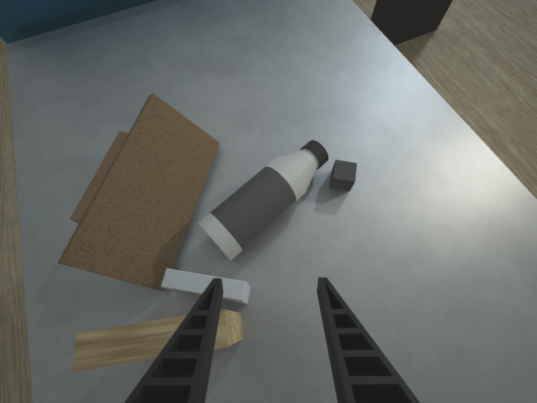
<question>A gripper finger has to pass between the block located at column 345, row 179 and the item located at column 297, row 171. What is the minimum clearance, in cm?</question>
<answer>0.8 centimeters</answer>
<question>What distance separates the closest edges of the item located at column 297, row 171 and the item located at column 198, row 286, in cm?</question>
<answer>1.8 centimeters</answer>
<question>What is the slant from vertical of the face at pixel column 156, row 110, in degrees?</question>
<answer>41°</answer>
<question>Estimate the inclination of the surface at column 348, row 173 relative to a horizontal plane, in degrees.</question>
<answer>0°</answer>
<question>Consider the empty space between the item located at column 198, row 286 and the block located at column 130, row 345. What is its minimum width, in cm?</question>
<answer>0.9 centimeters</answer>
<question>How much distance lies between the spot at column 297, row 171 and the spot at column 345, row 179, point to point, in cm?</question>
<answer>5.8 centimeters</answer>
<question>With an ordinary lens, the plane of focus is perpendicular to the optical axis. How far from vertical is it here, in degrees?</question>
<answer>66°</answer>
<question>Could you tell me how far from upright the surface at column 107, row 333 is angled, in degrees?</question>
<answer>90°</answer>
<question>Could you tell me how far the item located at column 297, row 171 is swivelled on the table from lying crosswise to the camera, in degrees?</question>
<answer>43°</answer>
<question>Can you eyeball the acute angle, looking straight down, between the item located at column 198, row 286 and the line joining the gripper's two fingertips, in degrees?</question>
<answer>10°</answer>
